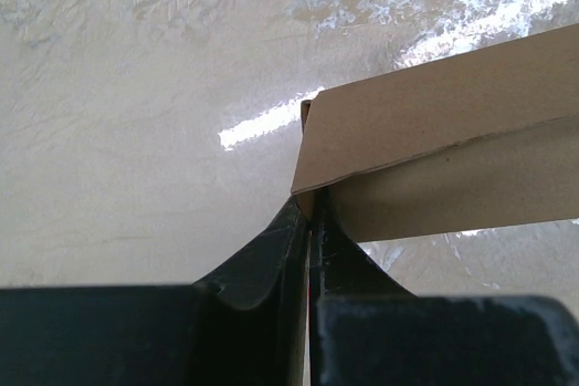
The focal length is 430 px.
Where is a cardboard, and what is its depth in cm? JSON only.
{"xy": [441, 118], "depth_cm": 11.3}
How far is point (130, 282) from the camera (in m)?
0.273
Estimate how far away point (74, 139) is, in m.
0.277
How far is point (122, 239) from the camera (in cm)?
27.3
